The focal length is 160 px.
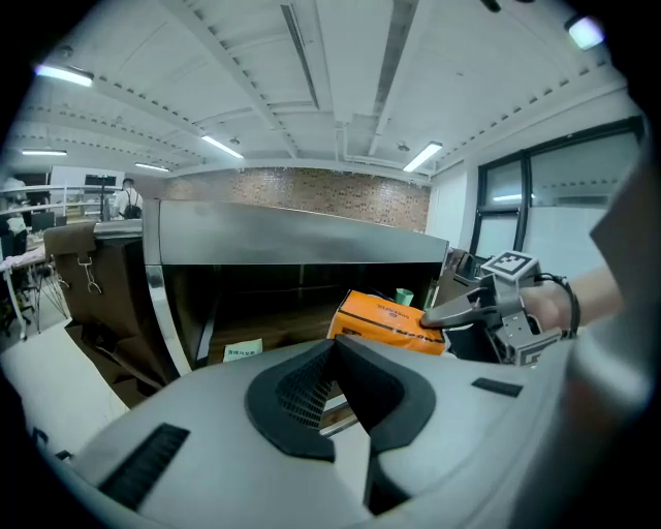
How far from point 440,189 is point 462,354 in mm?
4124

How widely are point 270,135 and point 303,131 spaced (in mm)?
700

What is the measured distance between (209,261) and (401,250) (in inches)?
14.35

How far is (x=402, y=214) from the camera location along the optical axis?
11.692 ft

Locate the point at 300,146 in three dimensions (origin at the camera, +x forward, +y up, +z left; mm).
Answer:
(3019, 2658, 718)

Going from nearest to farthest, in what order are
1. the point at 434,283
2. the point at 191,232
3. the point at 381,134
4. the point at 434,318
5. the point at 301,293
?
the point at 191,232
the point at 434,318
the point at 434,283
the point at 301,293
the point at 381,134

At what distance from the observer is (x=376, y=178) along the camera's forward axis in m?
3.437

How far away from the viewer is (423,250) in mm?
402

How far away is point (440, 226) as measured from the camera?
9.858 ft

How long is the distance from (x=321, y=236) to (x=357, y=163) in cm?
388.2

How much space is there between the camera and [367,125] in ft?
6.564

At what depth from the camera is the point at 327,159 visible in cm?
333.5

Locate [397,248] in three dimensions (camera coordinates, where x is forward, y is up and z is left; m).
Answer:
(0.335, 0.033, -0.147)

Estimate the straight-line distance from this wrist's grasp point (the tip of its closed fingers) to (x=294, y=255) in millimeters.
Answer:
144

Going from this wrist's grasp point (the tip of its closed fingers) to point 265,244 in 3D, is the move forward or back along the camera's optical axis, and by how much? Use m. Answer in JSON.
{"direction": "forward", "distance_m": 0.089}

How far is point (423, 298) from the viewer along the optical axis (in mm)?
567

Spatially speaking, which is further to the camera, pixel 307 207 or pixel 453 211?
pixel 307 207

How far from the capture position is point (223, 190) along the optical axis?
3402 mm

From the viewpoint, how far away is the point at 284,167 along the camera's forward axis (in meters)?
3.381

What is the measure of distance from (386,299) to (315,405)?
2.290 ft

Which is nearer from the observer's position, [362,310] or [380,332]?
[380,332]

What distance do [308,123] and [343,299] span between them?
3.060 m

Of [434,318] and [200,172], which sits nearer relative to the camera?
[434,318]

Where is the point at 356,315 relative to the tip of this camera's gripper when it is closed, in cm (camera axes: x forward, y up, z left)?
(9.0, -1.7, -2.5)

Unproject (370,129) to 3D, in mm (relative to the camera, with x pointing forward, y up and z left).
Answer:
(2098, 2234, -644)

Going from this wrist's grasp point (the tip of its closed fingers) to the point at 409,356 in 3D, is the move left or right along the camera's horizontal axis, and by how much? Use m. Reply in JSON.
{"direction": "right", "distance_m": 0.035}

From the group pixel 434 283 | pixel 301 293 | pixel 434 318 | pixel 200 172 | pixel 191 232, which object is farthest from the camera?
pixel 200 172
